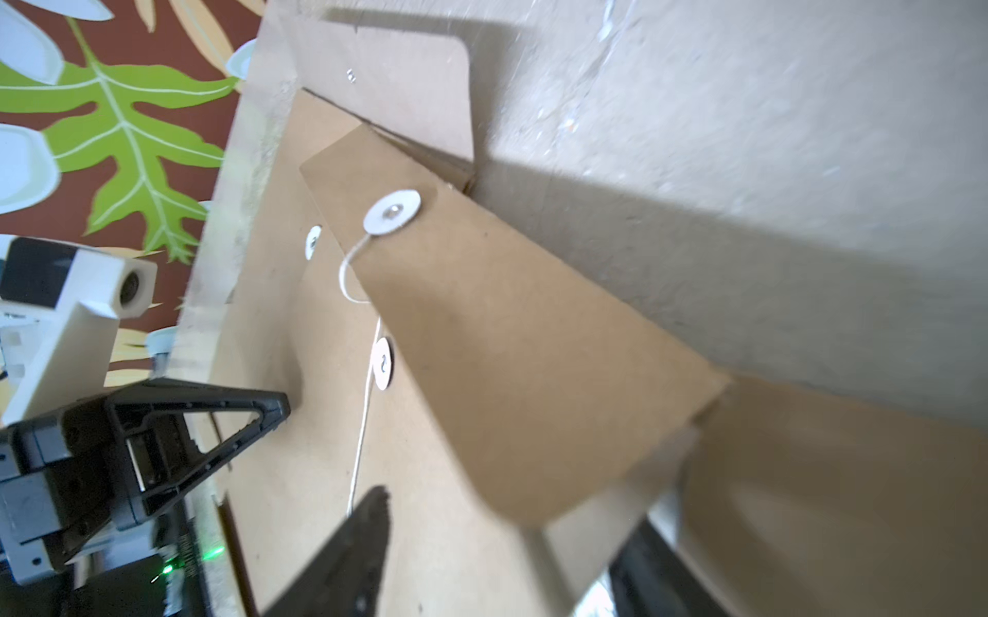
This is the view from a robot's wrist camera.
Relative to the claw's center line in the wrist camera, how far up or down is the white closure disc @ [396, 206]? Measure in centimeters. Digits only. Use signs: + is down.
-6.1
If we only count the gripper's forward direction, how far is the white closure disc @ [396, 206] from the fingertips? Measure in centimeters. Digits only.
7.0
Side of the white closure disc @ [396, 206] with respect to the end effector: left or right?
left
